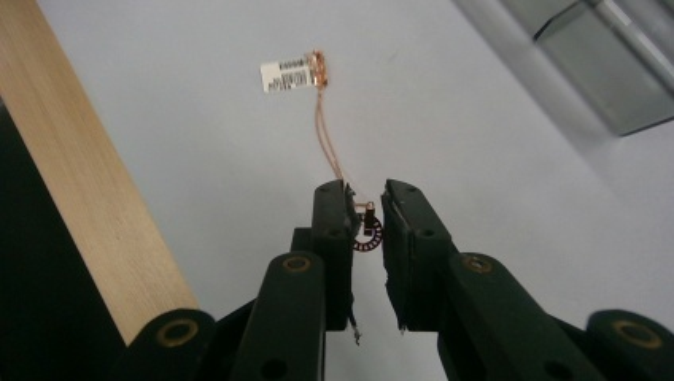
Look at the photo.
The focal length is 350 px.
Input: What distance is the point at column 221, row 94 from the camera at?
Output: Around 19 cm.
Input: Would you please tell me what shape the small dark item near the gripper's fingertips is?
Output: It is round, like a ring.
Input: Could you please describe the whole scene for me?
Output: Two black gripper fingers reach over a pale surface, with a small dark ring-shaped item on a thin coppery cord near their tips and a white barcode tag at the cord's far end. A strip of light wood runs along the left side beside a dark area. A clear, see-through object sits in the upper right corner.
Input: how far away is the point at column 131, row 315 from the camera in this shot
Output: Around 19 cm.
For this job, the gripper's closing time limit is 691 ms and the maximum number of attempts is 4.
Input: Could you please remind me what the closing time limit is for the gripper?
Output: The gripper's closing time limit is 691 ms.
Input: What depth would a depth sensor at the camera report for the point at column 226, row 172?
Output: Around 18 cm.
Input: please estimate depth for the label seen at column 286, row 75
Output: Around 18 cm.
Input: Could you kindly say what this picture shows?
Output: It shows a black gripper at a small piece of what looks like jewellery with a tag attached, over a pale surface.
